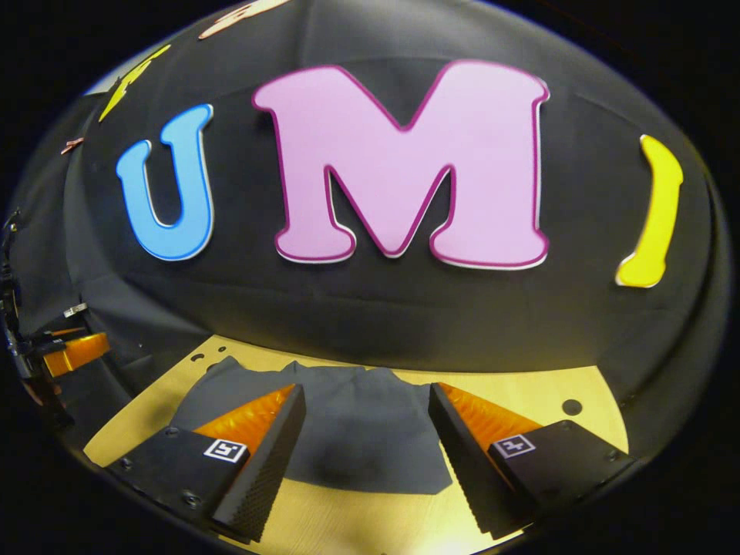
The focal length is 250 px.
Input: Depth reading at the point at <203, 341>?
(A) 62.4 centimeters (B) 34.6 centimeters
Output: (A) 62.4 centimeters
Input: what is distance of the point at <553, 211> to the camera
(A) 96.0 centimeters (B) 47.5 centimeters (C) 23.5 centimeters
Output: (C) 23.5 centimeters
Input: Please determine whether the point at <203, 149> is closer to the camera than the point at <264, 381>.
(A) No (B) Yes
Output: (B) Yes
